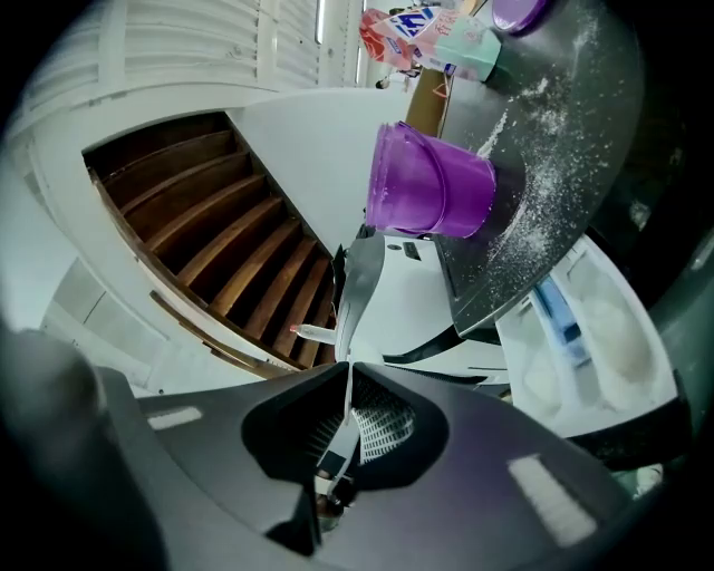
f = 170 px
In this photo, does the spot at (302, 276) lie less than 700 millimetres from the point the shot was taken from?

No

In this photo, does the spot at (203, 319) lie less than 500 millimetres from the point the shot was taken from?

No

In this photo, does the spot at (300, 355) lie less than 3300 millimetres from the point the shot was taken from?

Yes

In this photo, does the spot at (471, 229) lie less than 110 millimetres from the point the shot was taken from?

No

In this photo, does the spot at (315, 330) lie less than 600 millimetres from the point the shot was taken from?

No

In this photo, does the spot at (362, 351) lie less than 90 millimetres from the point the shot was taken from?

No

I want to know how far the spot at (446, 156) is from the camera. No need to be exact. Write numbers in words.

One hundred sixty-one millimetres

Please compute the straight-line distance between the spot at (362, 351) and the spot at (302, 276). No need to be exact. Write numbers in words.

One thousand five hundred twenty-one millimetres

